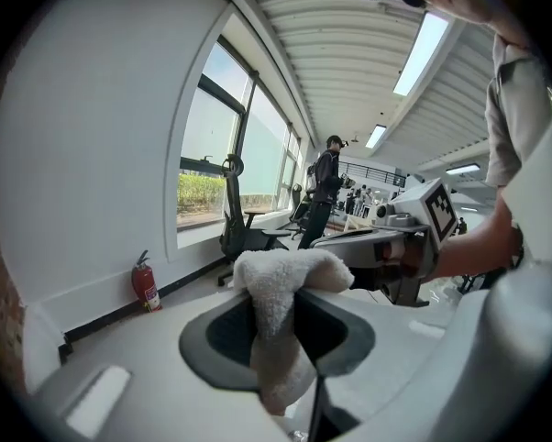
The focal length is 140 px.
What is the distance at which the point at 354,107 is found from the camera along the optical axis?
2060mm

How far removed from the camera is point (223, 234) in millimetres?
1164

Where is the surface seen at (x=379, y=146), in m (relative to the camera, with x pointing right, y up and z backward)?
(2.804, 2.009, -2.976)

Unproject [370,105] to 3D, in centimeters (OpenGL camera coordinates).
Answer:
(178.1, 213.1, -182.2)

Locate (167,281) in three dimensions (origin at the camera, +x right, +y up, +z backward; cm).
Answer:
(-87.1, -49.8, -89.1)

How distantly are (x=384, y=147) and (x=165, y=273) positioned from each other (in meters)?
5.152

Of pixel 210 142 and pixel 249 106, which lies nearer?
pixel 210 142

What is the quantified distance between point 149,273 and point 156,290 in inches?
5.57

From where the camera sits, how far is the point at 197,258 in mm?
1159

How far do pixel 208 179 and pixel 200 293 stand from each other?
120.7 cm

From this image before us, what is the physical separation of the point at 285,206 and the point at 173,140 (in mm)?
3435

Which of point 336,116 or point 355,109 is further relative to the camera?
point 336,116

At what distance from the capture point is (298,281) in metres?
0.091

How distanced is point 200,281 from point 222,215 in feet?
3.040

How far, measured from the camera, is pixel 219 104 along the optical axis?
1.176 metres

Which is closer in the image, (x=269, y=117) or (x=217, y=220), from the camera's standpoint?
(x=217, y=220)

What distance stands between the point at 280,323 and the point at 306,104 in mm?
3490

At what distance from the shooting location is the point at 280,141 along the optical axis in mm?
2792

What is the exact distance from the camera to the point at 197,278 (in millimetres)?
1196

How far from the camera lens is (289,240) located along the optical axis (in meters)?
2.731

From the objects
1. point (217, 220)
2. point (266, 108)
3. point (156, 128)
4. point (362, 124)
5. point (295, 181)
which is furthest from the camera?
point (295, 181)

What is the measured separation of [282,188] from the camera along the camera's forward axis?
3603mm

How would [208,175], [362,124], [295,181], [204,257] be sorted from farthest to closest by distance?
1. [295,181]
2. [362,124]
3. [208,175]
4. [204,257]
